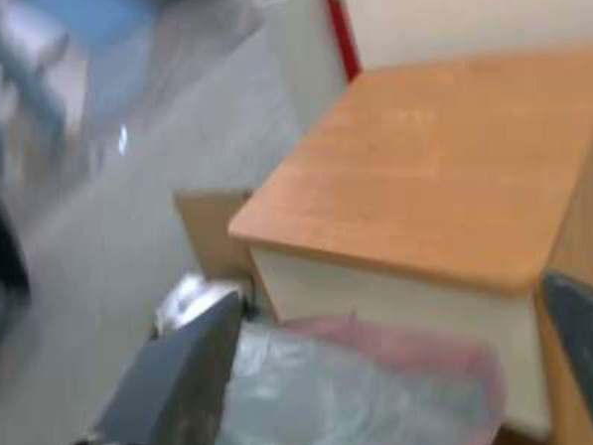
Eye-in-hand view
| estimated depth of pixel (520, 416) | 468 millimetres |
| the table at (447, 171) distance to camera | 511 millimetres |
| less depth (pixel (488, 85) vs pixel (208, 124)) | Pixel (488, 85) |
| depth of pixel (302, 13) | 1172 millimetres |
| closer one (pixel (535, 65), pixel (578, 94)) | Pixel (578, 94) |
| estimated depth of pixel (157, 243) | 1835 millimetres |
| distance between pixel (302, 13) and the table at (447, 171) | 753 millimetres |
